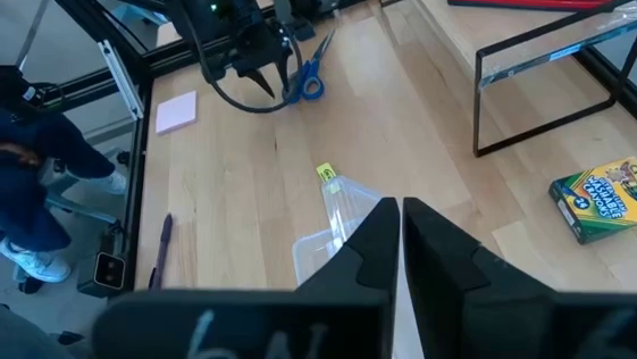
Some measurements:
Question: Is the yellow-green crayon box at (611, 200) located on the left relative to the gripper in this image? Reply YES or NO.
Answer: NO

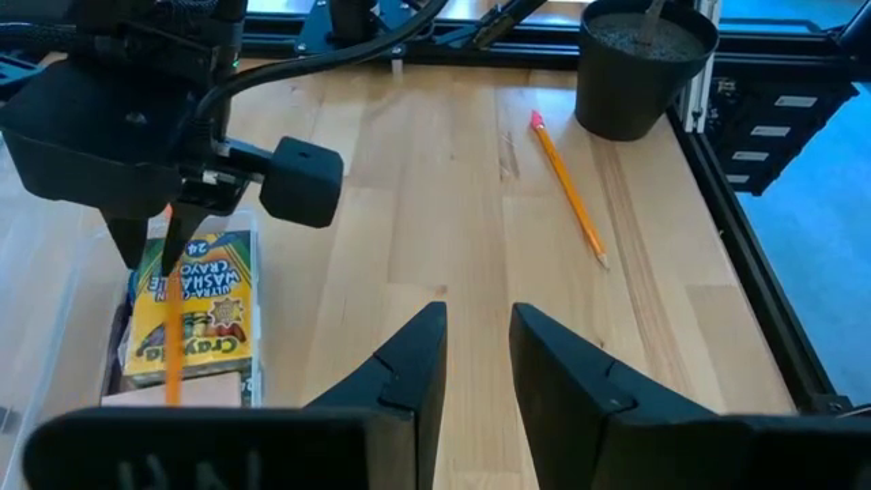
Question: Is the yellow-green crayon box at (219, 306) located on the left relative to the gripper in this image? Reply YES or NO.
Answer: YES

